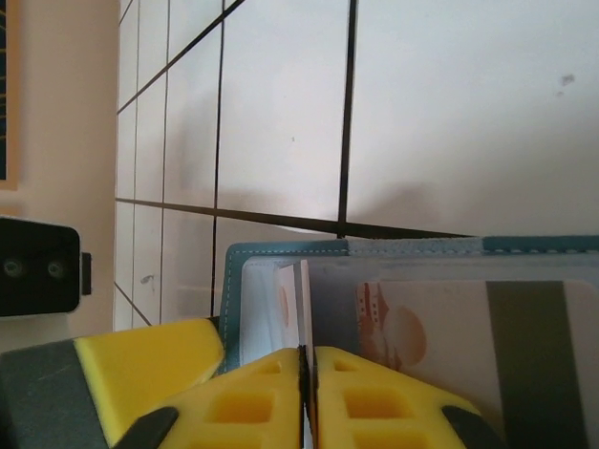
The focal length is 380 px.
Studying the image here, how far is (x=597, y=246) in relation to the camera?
63 mm

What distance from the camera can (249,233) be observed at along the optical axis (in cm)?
16.7

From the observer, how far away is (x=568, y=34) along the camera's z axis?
0.221 ft

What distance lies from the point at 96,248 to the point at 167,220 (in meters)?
0.305

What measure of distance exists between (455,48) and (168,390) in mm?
118

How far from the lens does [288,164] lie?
14.3 centimetres

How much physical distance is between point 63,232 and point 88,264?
0.074 feet

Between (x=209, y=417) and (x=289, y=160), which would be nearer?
(x=209, y=417)

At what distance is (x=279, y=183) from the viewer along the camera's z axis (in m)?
0.147

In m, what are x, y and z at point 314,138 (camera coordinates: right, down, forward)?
(0.005, -0.029, 0.129)

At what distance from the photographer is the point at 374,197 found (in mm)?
106

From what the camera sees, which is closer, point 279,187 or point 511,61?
point 511,61

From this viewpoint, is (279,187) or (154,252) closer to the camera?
(279,187)

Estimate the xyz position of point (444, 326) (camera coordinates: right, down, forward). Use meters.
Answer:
(0.029, 0.021, 0.076)

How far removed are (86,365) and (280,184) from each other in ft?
0.286

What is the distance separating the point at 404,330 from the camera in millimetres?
83

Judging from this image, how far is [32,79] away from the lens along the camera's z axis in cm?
46.5
